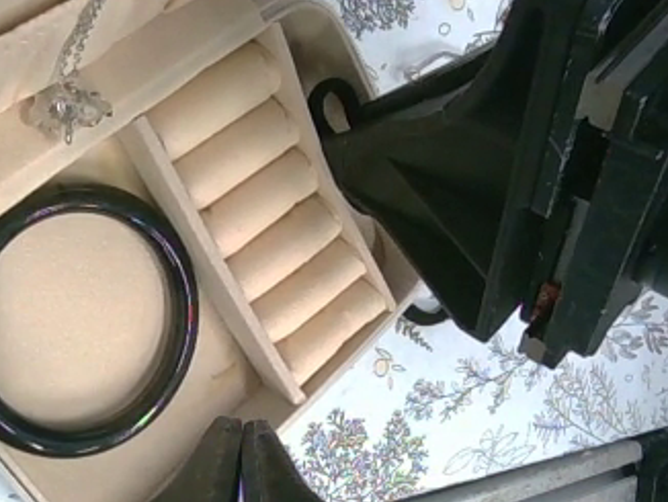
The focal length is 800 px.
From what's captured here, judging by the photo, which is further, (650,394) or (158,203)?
(650,394)

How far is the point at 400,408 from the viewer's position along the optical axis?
317 millimetres

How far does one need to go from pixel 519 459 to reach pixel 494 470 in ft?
0.058

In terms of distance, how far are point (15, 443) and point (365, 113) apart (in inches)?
5.47

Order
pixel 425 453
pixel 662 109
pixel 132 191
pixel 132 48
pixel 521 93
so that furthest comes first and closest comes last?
pixel 425 453
pixel 132 191
pixel 132 48
pixel 521 93
pixel 662 109

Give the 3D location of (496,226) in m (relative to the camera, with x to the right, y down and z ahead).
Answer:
(0.039, -0.005, 0.201)

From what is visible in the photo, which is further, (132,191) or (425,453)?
(425,453)

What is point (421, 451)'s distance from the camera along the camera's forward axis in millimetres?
327

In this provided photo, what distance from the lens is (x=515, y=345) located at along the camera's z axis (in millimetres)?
362

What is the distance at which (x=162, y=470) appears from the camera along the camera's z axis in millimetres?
240

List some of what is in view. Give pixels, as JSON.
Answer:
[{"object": "black bangle", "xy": [181, 330]}, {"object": "ring rolls", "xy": [267, 218]}]

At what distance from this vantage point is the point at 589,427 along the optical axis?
40.8cm

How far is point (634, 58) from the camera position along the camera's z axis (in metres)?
0.140

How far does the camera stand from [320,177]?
9.79 inches

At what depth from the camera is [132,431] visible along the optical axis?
226 millimetres

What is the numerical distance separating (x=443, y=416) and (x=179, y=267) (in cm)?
15.1

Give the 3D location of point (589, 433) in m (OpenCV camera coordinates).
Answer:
(0.128, 0.093, 0.408)

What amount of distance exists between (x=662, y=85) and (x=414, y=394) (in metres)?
0.203
